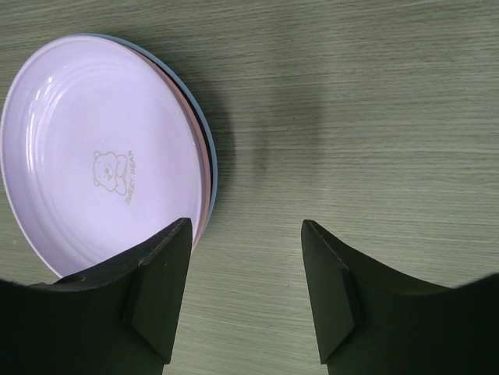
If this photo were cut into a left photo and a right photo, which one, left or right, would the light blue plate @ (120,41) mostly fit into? Left
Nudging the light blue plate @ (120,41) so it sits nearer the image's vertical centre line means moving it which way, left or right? Right
